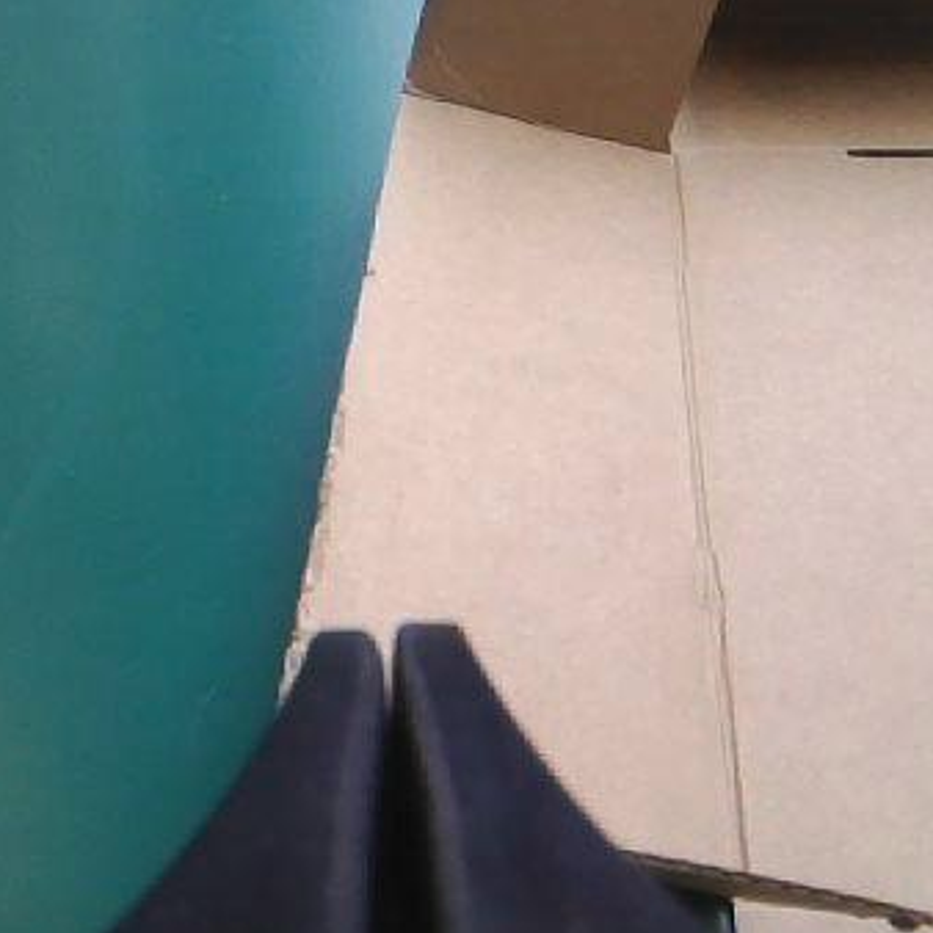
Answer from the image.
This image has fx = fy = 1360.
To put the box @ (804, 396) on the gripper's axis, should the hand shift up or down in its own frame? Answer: down
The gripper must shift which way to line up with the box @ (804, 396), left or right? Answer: right
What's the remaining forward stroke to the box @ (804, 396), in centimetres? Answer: 26.4cm
